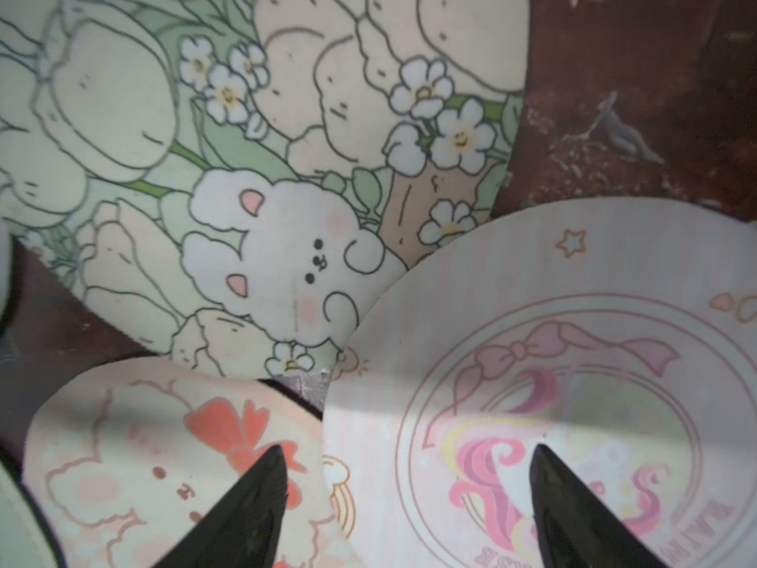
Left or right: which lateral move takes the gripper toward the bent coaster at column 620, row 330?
Right.
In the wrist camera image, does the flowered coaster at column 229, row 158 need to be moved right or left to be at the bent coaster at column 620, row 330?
Right.
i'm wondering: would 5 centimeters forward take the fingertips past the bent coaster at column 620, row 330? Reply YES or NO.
YES.
